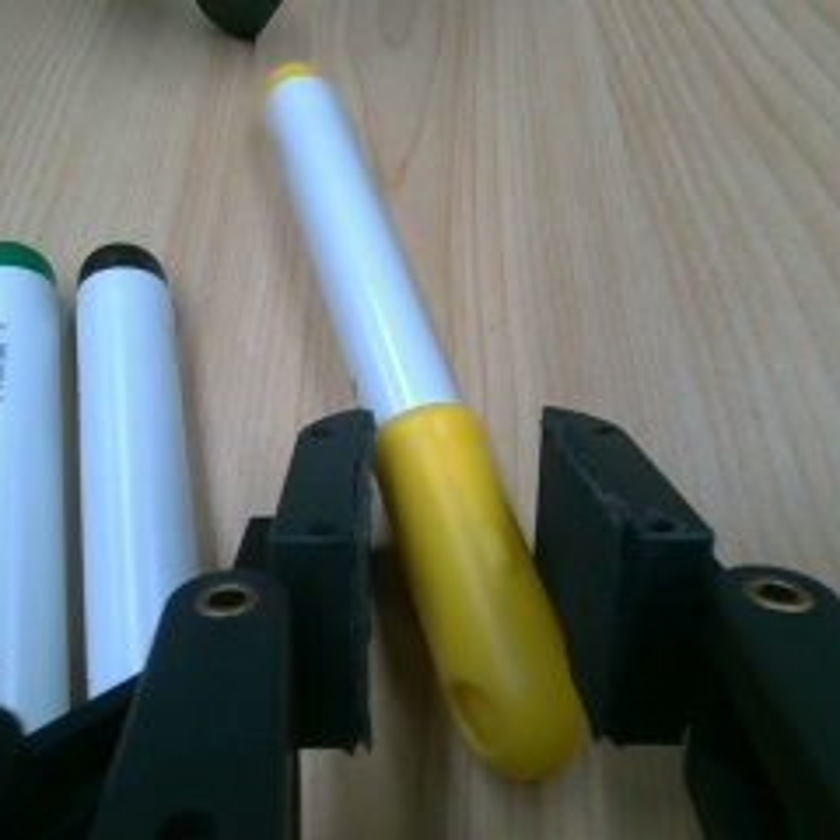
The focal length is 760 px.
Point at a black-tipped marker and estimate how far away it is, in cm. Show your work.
Location: (127, 456)
Opposite edges: (82, 471), (187, 467)
Size in pixels = √((187 - 82)² + (471 - 467)²) = 105 px
True size ≈ 1.4 cm
Depth = focal length · true size / size in pixels = 760 · 1.4 / 105 = 10.1 cm
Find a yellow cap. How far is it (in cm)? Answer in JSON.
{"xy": [463, 547], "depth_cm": 8.5}
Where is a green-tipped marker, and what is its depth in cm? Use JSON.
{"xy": [8, 456], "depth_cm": 10.3}
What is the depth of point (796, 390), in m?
0.125
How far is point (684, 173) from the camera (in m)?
0.153
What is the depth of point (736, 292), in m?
0.136
